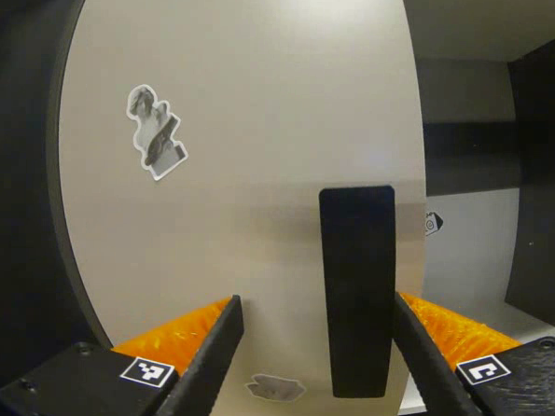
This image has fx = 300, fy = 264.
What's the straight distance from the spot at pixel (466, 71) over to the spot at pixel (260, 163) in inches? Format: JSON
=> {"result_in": 17.8}
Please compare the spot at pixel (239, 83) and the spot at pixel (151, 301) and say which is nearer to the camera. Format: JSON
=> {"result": "spot at pixel (239, 83)"}
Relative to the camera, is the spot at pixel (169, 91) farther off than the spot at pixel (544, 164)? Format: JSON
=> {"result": false}
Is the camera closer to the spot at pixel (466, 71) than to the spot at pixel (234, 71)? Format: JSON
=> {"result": false}
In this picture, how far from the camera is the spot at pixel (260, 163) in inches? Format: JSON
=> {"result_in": 6.0}
